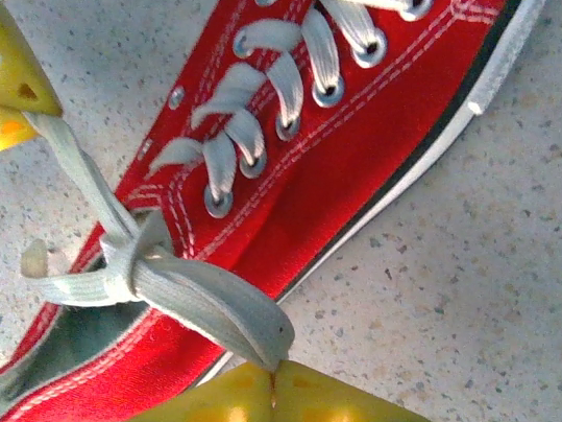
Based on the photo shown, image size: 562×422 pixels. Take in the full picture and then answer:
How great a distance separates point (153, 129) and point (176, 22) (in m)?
0.066

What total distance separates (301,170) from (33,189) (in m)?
0.157

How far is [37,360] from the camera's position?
0.123m

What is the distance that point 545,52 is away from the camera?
134 millimetres

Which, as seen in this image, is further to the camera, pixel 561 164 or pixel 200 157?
pixel 561 164

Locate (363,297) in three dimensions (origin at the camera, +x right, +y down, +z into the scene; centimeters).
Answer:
(3.0, 3.2, 15.0)

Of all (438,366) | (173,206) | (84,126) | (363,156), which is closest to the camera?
(173,206)

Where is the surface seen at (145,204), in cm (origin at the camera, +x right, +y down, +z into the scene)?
(-3.4, -0.2, 10.1)

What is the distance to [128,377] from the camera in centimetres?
12.5

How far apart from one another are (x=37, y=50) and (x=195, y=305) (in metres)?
0.191

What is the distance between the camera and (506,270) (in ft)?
0.443

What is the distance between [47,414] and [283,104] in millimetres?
118

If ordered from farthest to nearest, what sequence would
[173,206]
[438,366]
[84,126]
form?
1. [84,126]
2. [438,366]
3. [173,206]

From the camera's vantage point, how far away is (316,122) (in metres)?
0.119

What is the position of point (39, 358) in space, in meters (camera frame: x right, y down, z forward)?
(-0.076, 0.047, 0.123)

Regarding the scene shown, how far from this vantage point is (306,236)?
12.4 centimetres

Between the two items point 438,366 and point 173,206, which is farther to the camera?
point 438,366

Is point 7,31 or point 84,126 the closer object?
point 7,31

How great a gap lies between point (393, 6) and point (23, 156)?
0.193 m

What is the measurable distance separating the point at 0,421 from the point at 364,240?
0.129 m

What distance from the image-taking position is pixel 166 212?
95mm

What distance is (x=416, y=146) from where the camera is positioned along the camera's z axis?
0.118 meters

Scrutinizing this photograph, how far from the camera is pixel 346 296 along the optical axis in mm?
152
